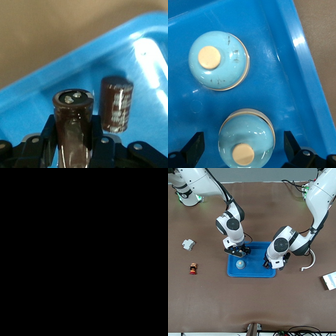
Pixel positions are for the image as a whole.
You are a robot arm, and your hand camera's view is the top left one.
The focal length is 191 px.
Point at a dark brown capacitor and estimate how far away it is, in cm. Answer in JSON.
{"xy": [73, 111], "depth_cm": 12.5}
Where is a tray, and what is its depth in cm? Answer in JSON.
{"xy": [163, 40], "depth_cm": 16.1}
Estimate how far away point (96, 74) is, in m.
0.187
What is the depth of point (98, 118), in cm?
15.2
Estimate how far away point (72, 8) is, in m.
0.172
